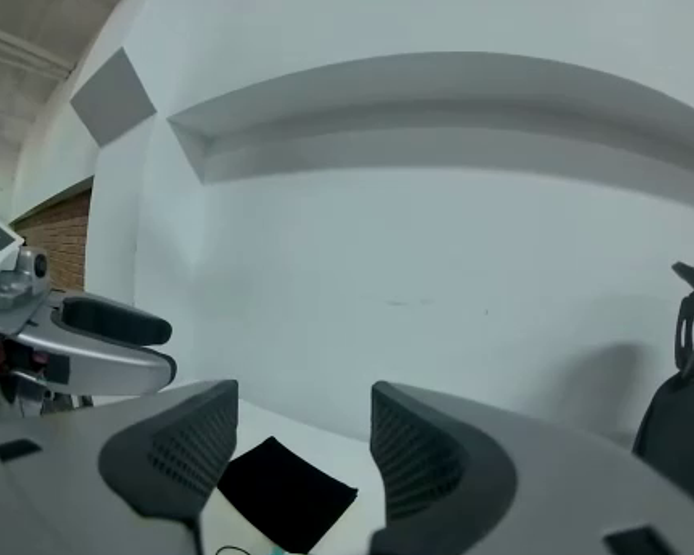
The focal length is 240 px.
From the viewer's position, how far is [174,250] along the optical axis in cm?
55.6

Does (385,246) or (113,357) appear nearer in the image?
(113,357)

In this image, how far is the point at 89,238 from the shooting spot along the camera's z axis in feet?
1.74

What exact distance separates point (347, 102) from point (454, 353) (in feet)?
1.89

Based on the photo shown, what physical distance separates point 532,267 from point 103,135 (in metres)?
1.24

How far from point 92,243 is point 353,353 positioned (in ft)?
2.83

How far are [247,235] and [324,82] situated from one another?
1.299ft

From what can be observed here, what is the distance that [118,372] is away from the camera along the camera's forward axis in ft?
0.31

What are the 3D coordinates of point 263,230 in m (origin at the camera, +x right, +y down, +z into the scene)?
(-0.204, -0.115, 0.565)

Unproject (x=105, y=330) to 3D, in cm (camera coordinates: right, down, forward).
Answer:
(-18.6, 4.5, 13.3)

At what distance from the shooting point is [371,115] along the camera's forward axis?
1.599 ft

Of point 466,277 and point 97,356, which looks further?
point 466,277

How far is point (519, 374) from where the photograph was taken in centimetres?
44.4

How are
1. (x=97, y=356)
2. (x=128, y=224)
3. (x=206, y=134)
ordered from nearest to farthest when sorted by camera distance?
(x=97, y=356), (x=128, y=224), (x=206, y=134)

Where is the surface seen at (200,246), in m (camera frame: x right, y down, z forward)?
(-0.420, -0.087, 0.617)

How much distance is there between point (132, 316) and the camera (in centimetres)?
14.5

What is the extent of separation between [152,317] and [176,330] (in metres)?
0.55

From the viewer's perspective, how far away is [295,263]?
1.794ft

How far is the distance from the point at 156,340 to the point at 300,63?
0.50m

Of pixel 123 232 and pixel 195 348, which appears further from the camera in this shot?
pixel 195 348

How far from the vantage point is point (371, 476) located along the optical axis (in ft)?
1.18

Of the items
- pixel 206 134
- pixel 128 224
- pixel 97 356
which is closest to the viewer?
pixel 97 356

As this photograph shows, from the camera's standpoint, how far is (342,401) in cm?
52.8
